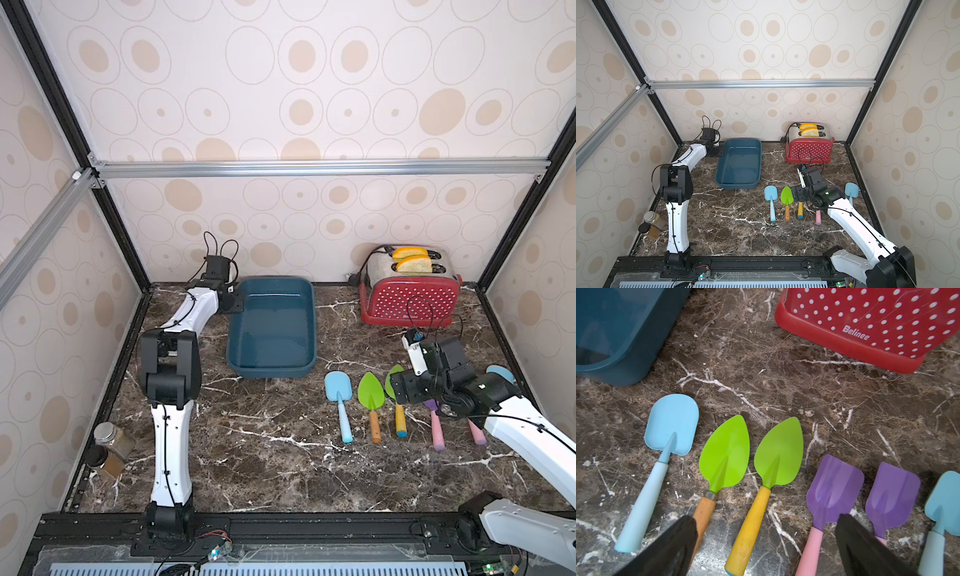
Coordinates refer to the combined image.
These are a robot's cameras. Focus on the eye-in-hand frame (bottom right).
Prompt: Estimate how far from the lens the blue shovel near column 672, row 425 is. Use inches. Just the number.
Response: 10.0

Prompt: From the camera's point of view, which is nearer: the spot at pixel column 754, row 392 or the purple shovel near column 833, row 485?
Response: purple shovel near column 833, row 485

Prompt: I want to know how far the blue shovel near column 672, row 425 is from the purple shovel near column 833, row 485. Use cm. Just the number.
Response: 26.2

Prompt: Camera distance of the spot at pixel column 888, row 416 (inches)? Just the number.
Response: 11.7

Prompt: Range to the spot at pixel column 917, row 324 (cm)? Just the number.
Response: 22.5

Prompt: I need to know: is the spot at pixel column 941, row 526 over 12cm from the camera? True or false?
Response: true

